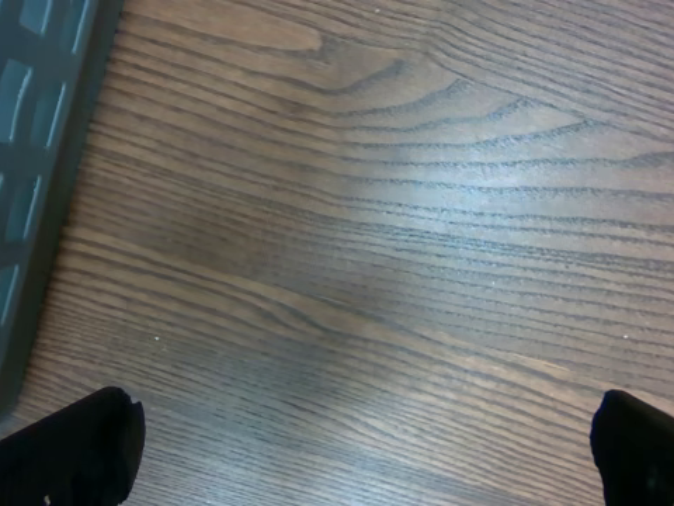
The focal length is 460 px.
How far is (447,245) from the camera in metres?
0.224

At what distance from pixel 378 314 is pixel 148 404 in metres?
0.127

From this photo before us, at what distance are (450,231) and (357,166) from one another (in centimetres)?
5.5

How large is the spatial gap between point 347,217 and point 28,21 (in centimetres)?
14.0

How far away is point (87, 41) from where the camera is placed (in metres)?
0.181

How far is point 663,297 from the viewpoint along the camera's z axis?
223 millimetres

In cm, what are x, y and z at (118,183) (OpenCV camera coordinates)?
(-10.6, -3.4, 22.6)

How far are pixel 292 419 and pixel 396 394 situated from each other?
5.5cm

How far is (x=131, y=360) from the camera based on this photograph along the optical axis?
23.4cm

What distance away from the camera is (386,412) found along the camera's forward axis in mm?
234

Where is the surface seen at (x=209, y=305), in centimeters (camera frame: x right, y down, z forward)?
(-6.3, 2.6, 23.0)

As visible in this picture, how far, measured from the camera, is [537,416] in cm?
23.2

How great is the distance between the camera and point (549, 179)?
0.220 meters

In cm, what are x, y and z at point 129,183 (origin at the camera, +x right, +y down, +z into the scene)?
(-10.1, -3.4, 22.5)

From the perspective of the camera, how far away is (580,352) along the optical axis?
22.8cm

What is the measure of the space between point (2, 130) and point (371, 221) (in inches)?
5.80

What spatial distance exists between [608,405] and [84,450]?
3.83 inches

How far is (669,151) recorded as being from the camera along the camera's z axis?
0.710 feet
